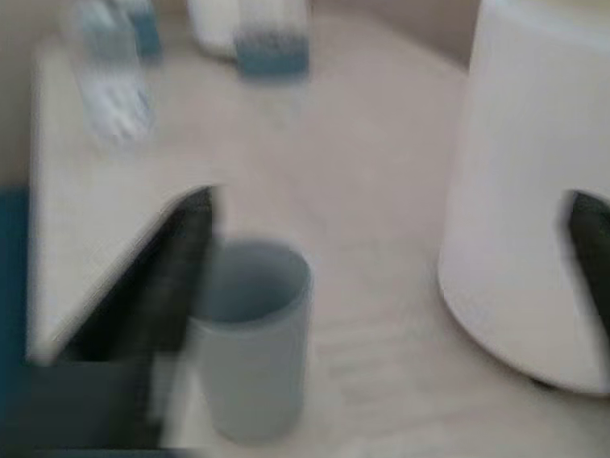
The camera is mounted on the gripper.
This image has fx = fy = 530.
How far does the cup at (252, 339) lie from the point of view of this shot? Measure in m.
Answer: 0.267 meters
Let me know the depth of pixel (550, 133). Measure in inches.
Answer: 10.7 inches
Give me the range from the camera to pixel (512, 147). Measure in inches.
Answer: 11.8 inches
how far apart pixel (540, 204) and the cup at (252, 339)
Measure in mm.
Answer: 179 millimeters
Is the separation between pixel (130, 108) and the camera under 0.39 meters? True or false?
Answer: False
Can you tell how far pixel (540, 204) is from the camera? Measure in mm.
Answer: 292 millimeters
